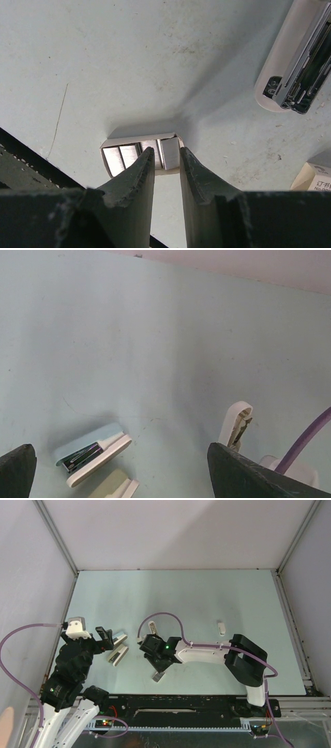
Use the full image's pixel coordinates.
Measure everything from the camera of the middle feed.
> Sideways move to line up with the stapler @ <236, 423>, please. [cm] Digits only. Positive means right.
13.6
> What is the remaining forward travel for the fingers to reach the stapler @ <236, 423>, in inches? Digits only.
5.2
